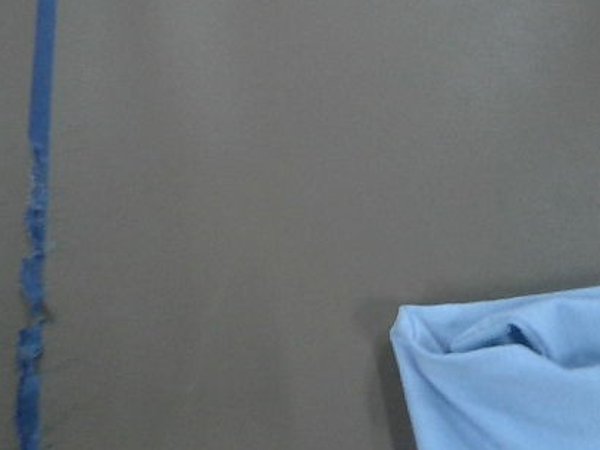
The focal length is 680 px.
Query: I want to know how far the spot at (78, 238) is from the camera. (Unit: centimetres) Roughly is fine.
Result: About 31 cm.
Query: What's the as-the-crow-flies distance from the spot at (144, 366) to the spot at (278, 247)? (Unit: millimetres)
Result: Somewhere around 75 mm.
